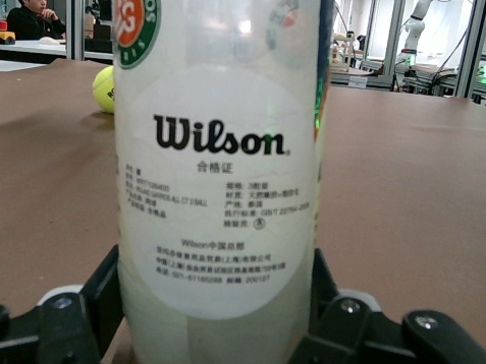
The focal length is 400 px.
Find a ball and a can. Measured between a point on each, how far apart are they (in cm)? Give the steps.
Ball: pixel (103, 87), depth ~ 53.2 cm
Can: pixel (219, 84), depth ~ 9.5 cm
Difference across the image ~ 18.7 cm
Depth difference = 53.2 - 9.5 = 43.7 cm
Total distance = sqrt(difference across the image**2 + depth difference**2) = sqrt(18.7**2 + 43.7**2) = 47.5 cm
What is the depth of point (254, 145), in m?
0.098
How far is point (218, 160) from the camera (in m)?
0.098
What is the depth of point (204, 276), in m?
0.103
